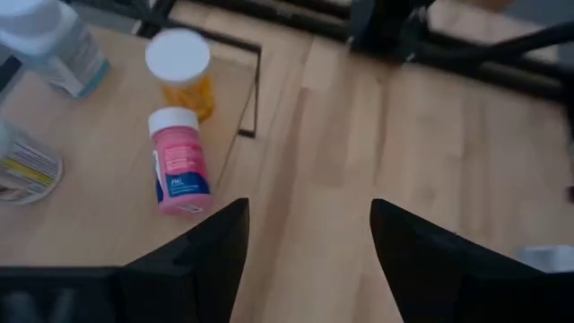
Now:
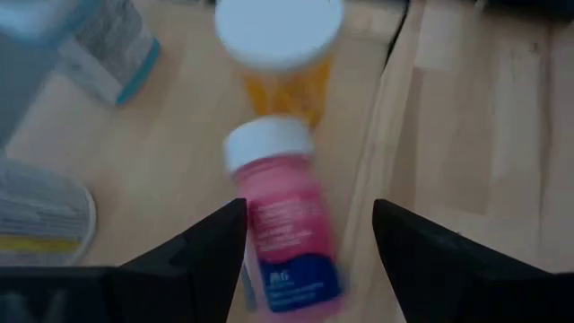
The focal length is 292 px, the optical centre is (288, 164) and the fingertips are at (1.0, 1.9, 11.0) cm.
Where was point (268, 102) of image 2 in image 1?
[175, 100]
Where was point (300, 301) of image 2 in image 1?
[186, 191]
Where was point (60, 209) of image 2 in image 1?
[45, 157]
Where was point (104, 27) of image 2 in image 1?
[75, 50]
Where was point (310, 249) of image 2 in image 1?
[193, 170]
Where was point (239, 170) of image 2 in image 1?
[157, 132]
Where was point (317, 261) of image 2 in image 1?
[196, 175]
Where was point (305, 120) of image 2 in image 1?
[196, 112]
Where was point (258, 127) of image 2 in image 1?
[168, 111]
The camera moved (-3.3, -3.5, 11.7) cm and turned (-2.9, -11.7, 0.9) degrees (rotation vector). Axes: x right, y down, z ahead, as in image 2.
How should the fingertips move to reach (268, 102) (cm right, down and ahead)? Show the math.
Same point in image 1: (175, 100)
Lens distortion: small
Without the rotation = (175, 100) rotated by (2.9, 11.7, -0.9) degrees = (237, 90)
Parallax in x = 237 - 268 = -31 px
Pixels from centre = 237 - 288 = -51 px
Depth = (focal length * move right - pixels from centre * move ahead) / parallax = (292 * (-3.3) - (-51) * 11.7) / (-31) = (-963.6 - (-596.7)) / (-31) = -366.9 / (-31) = 11.8 cm
Right of the camera = (x - centre x) * depth / focal length = (268 - 288) * 11.8 / 292 = -0.8 cm
Down from the camera = (y - centre y) * depth / focal length = (102 - 164) * 11.8 / 292 = -2.5 cm
Offset = (right, down, depth) - fingertips = (-0.8, -2.5, 11.8) - (1.0, 1.9, 11.0) = (-1.8, -4.4, 0.8) cm
Between the fingers? no
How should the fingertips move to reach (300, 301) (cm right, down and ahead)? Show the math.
Same point in image 1: (186, 191)
Lens distortion: small
Without the rotation = (186, 191) rotated by (2.9, 11.7, -0.9) degrees = (250, 176)
Parallax in y = 176 - 301 = -125 px
Pixels from centre = 176 - 164 = 12 px
Depth = (focal length * move down - pixels from centre * move ahead) / parallax = (292 * (-3.5) - 12 * 11.7) / (-125) = (-1022 - 140.4) / (-125) = -1162.4 / (-125) = 9.3 cm
Right of the camera = (x - centre x) * depth / focal length = (300 - 288) * 9.3 / 292 = 0.4 cm
Down from the camera = (y - centre y) * depth / focal length = (301 - 164) * 9.3 / 292 = 4.4 cm
Offset = (right, down, depth) - fingertips = (0.4, 4.4, 9.3) - (1.0, 1.9, 11.0) = (-0.6, 2.5, -1.7) cm
Between the fingers? maybe
